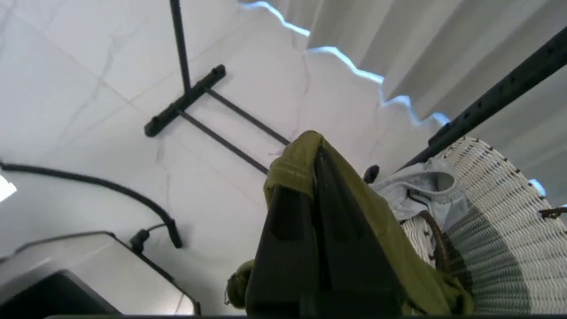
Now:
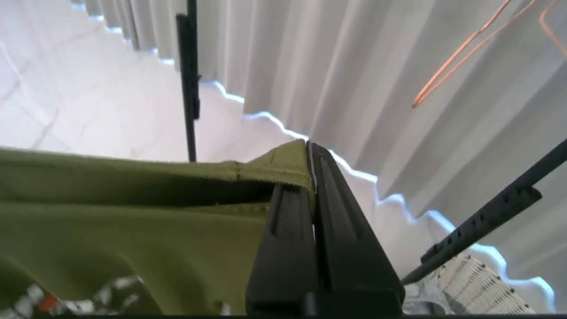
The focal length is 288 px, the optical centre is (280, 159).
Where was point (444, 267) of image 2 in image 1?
[451, 148]
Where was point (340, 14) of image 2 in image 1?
out of view
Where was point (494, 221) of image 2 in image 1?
[526, 80]
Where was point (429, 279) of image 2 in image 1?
[435, 159]
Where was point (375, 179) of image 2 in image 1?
[381, 80]
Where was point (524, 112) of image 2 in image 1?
out of view
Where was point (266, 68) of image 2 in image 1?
out of view
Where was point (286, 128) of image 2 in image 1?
[286, 22]
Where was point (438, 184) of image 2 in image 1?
[449, 82]
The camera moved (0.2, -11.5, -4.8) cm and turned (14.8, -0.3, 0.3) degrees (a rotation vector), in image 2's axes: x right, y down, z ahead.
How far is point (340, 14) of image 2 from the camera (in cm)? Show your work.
Match in image 1: out of view, so can't triangulate
Estimated depth: about 108.5 cm
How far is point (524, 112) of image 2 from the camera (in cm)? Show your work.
Match in image 1: out of view, so can't triangulate
Estimated depth: about 89.0 cm
